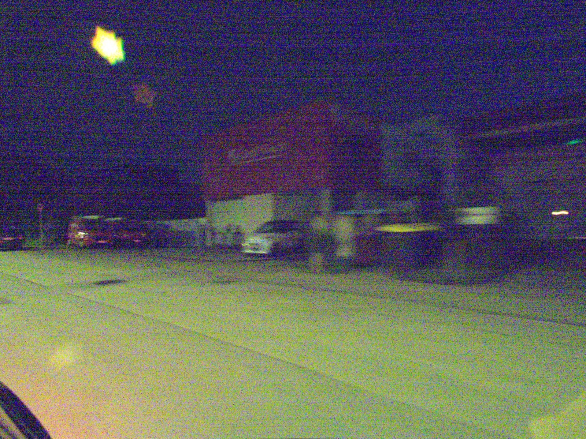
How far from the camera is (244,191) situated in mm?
21424

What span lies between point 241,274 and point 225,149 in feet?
44.1

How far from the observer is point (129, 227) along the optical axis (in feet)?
97.3

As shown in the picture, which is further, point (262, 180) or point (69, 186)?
point (69, 186)

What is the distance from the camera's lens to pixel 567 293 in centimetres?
677

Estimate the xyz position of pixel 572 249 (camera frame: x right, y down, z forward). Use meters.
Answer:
(9.42, 0.99, 12.16)

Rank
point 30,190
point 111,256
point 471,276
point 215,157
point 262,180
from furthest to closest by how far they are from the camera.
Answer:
1. point 30,190
2. point 215,157
3. point 262,180
4. point 111,256
5. point 471,276

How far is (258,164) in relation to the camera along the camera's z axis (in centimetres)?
2057

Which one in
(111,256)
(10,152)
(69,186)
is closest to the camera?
(111,256)

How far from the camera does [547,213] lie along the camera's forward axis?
16.3 metres

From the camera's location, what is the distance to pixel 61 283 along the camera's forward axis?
32.1 feet

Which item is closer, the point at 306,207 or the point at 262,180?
the point at 306,207

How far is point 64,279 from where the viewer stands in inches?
415

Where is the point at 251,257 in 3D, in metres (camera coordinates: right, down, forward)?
(-1.75, 1.56, 15.50)

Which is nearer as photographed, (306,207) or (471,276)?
(471,276)

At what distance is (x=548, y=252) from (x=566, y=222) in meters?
5.22

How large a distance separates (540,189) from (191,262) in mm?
15728

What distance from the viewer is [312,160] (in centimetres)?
1796

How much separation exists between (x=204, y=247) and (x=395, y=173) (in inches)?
507

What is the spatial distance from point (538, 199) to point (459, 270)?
36.4 feet

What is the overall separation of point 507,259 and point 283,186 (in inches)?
463

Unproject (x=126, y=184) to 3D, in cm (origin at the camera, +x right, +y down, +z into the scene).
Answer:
(-2367, -487, 5234)

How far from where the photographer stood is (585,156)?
1513 centimetres
